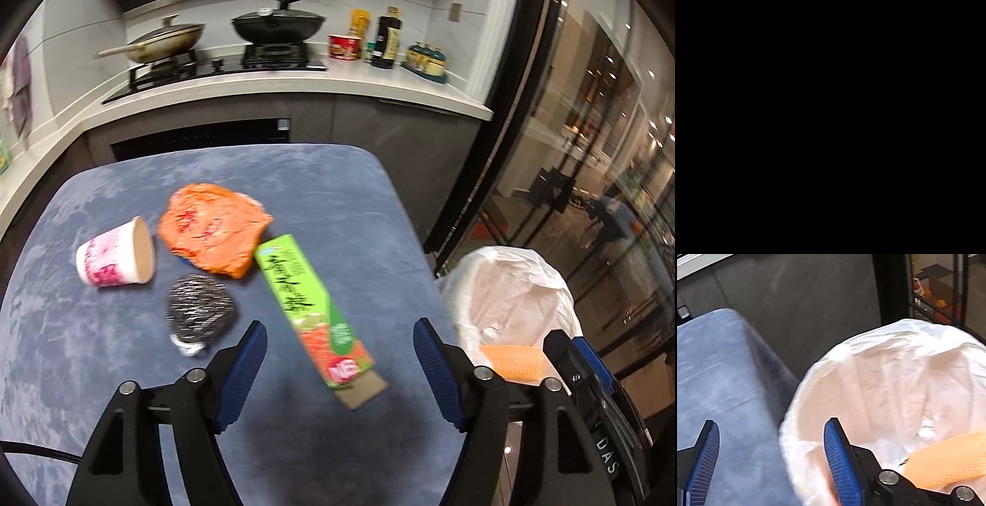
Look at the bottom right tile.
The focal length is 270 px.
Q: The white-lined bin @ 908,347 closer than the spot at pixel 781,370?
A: Yes.
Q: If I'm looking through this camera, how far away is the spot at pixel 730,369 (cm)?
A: Roughly 33.9cm.
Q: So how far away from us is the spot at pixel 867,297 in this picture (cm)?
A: Roughly 95.3cm.
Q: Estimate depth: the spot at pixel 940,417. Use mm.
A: Roughly 377mm.
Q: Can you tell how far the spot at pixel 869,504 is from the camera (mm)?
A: Roughly 75mm.
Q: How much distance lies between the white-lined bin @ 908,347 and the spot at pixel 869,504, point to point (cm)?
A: Roughly 27.6cm.
